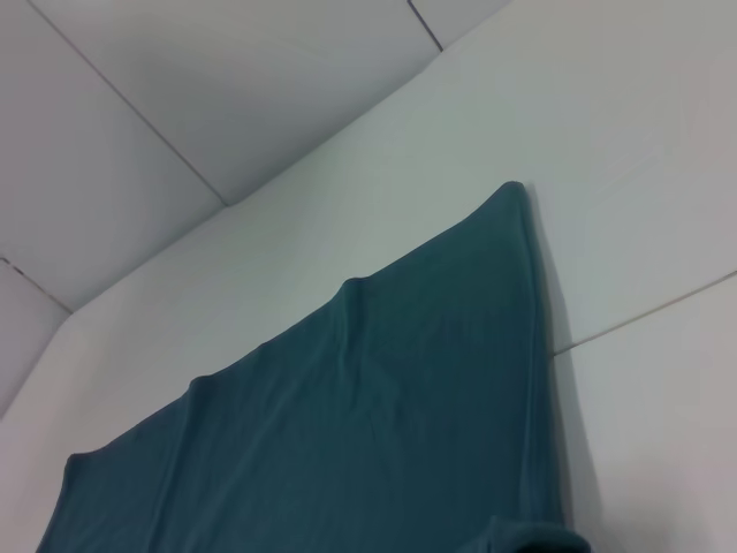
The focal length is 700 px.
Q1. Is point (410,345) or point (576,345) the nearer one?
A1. point (576,345)

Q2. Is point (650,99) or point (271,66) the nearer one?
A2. point (650,99)

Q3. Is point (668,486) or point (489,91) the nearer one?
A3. point (668,486)

